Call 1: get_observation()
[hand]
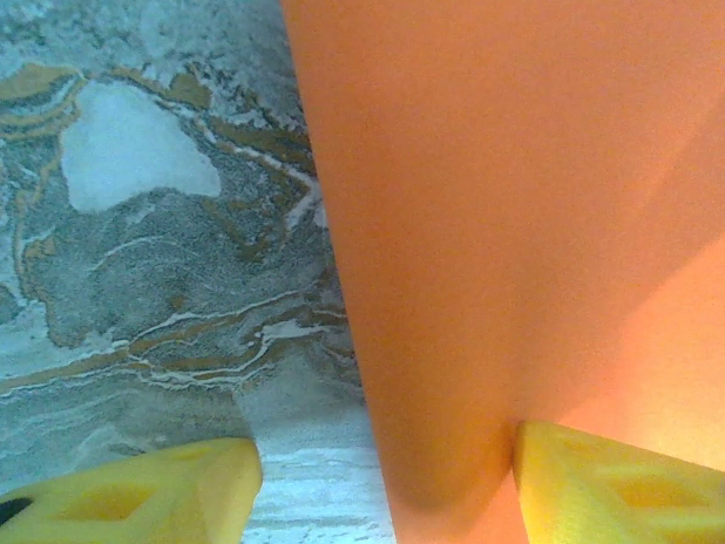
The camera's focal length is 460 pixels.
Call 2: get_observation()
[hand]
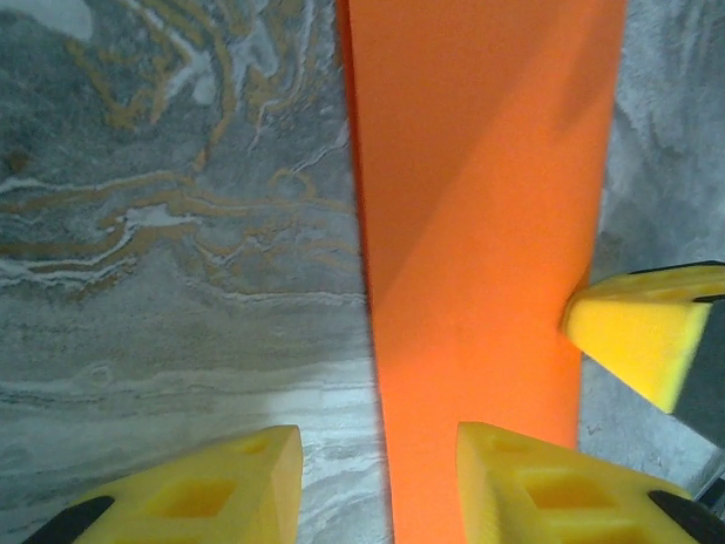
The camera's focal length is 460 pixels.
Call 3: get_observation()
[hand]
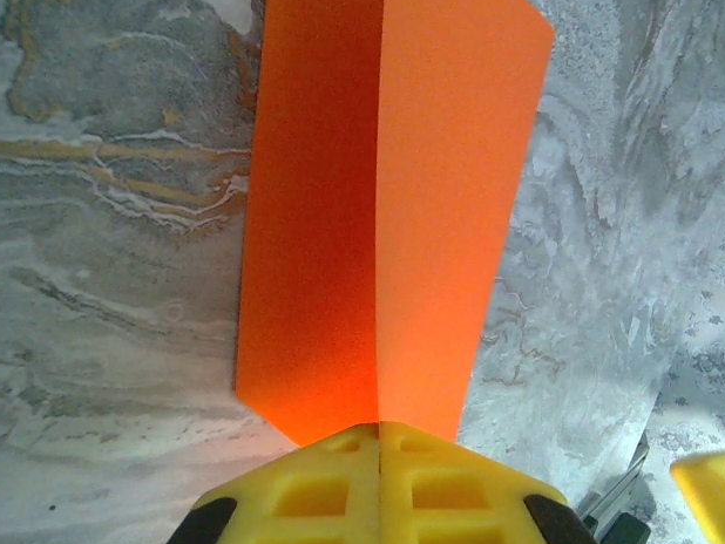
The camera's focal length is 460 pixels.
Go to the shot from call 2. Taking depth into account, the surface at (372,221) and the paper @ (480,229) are 37 mm apart.
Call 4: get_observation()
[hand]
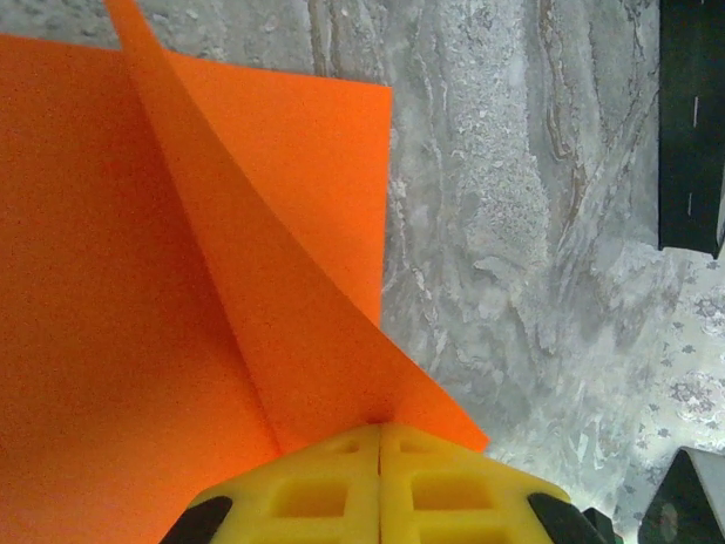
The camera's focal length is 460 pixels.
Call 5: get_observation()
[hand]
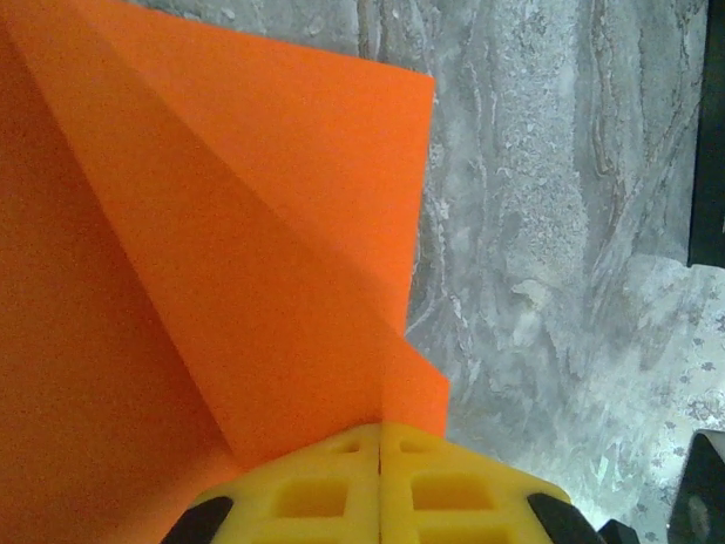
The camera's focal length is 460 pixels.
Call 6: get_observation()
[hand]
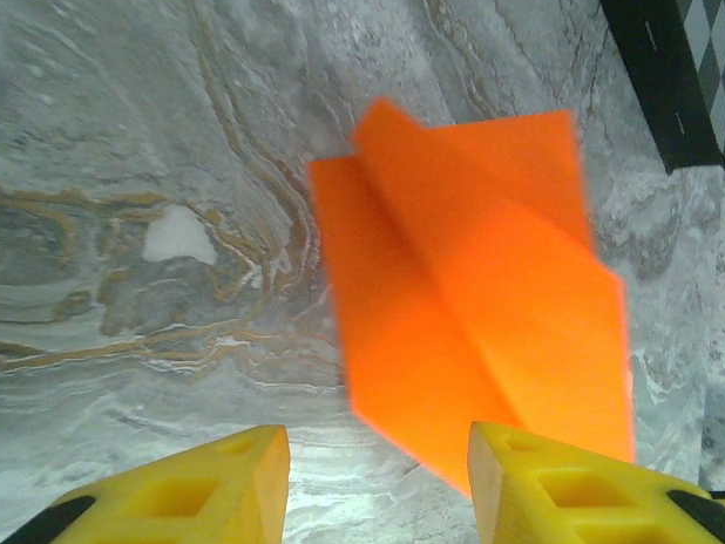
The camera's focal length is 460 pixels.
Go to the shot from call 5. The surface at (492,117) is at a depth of 131 mm.
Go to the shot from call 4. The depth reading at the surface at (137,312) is 84 mm.
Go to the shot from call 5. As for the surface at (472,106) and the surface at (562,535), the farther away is the surface at (472,106).
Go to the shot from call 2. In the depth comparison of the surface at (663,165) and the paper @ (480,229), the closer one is the paper @ (480,229).
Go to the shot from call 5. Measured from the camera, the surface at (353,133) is 91 mm away.
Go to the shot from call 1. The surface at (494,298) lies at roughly 84 mm from the camera.
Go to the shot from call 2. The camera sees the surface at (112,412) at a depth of 78 mm.
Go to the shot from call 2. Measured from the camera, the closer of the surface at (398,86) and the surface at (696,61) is the surface at (398,86).
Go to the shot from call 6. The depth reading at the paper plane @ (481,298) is 154 mm.
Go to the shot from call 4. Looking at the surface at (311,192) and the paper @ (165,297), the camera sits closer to the paper @ (165,297).
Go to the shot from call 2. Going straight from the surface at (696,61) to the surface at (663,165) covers 42 mm.
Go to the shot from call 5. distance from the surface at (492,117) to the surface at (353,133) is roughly 58 mm
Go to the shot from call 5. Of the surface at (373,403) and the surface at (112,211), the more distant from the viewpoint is the surface at (373,403).
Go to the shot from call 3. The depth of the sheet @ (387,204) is 97 mm.
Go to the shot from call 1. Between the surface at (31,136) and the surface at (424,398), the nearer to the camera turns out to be the surface at (31,136).
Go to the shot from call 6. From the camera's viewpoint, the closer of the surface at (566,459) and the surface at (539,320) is the surface at (566,459).
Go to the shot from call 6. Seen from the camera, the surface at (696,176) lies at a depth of 445 mm.
